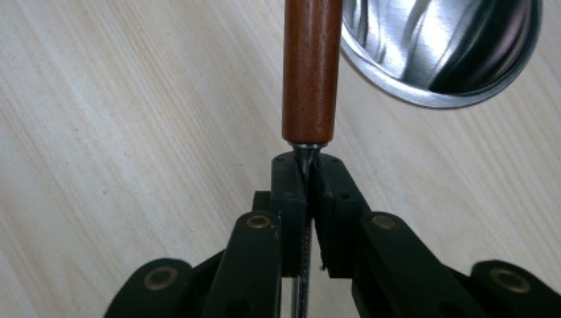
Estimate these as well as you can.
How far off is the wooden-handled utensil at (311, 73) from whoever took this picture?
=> 83 millimeters
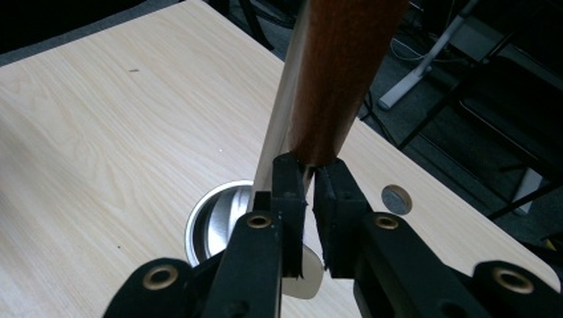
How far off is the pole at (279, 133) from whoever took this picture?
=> 169 millimeters
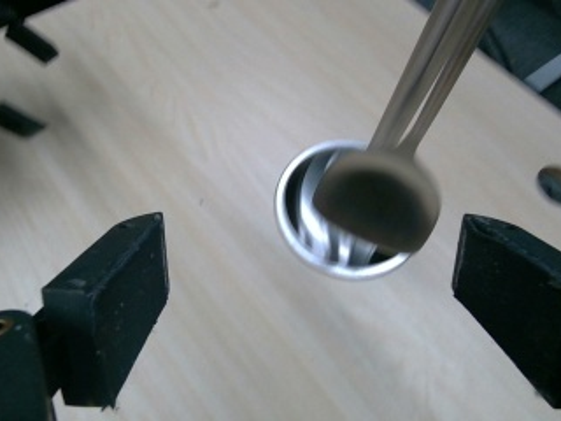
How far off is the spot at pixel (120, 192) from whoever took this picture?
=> 374 millimeters
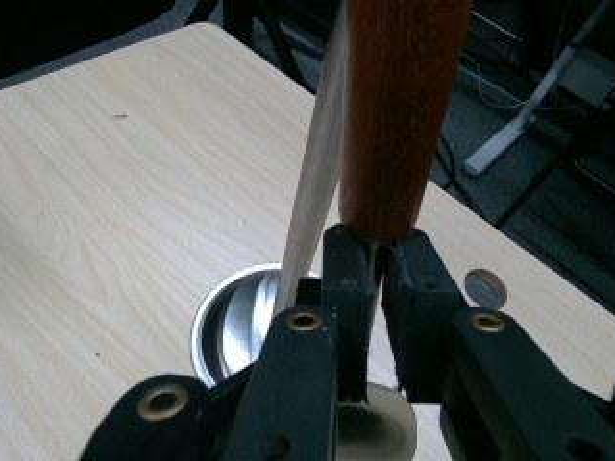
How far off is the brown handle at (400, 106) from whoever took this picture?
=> 73 millimeters
